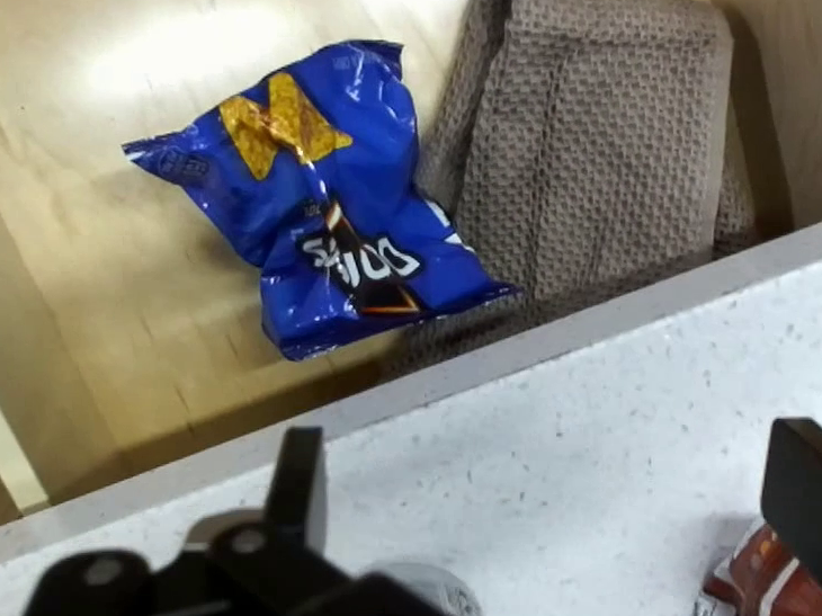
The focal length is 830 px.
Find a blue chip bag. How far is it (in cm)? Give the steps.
Location: (292, 160)
Edges: (256, 84), (372, 334)
Span in the image = √((372 - 256)² + (334 - 84)²) = 276 px
Real span ≈ 11.0 cm
Depth = focal length · real span / span in the image = 830 · 11.0 / 276 = 33.1 cm
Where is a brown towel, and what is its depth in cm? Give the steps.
Location: (572, 158)
Edges: (419, 165), (750, 207)
Span in the image = √((750 - 419)² + (207 - 165)²) = 334 px
Real span ≈ 14.6 cm
Depth = focal length · real span / span in the image = 830 · 14.6 / 334 = 36.3 cm
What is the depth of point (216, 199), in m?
0.341
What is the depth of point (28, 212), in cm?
38.3
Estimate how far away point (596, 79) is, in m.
0.343
